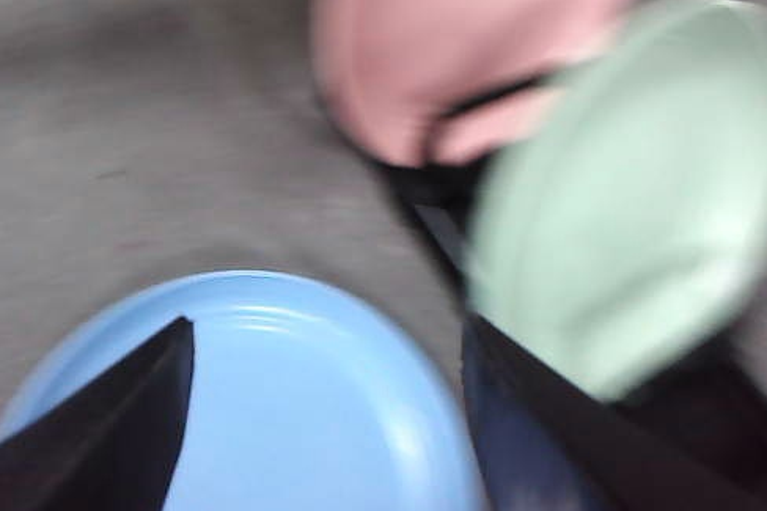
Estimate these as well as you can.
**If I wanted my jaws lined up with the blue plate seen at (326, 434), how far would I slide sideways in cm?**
left: 0.1

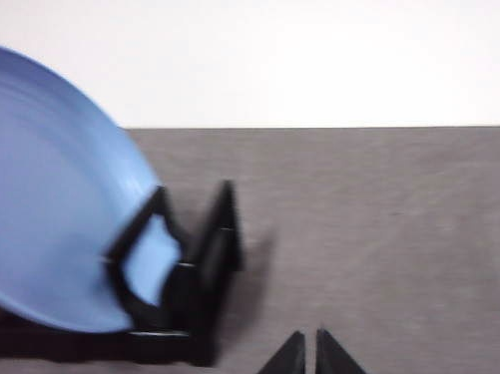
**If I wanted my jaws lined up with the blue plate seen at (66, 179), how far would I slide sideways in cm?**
left: 17.6

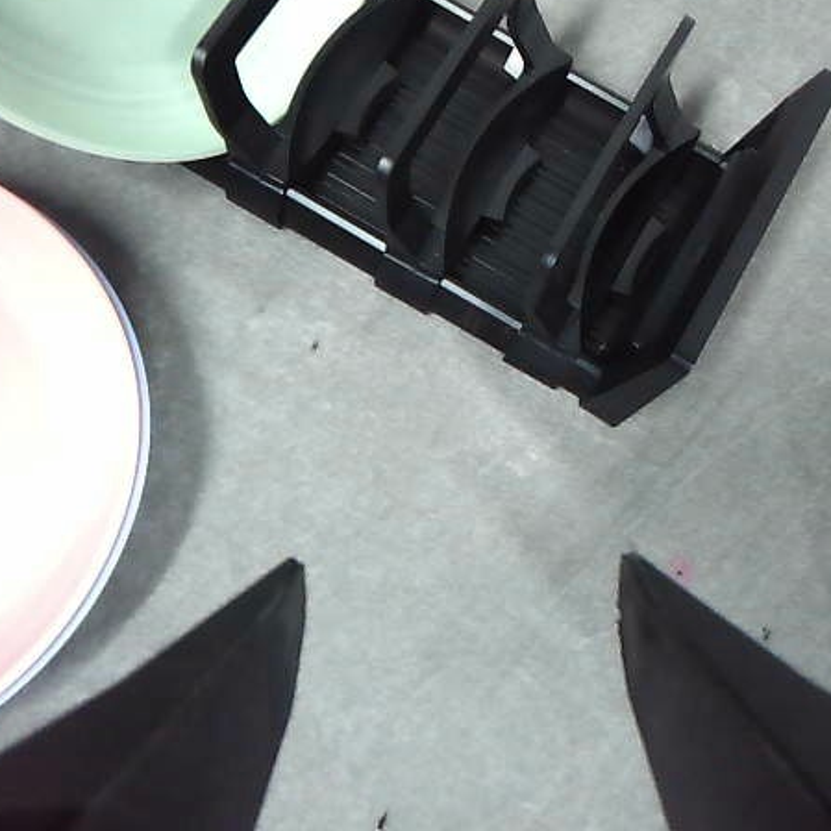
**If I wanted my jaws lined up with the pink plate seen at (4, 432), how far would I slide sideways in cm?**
left: 15.6

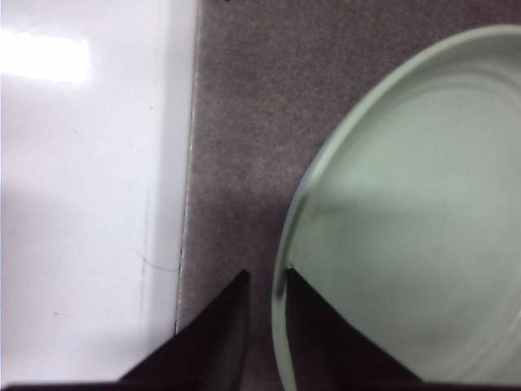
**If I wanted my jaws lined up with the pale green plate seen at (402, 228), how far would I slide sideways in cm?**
right: 6.0

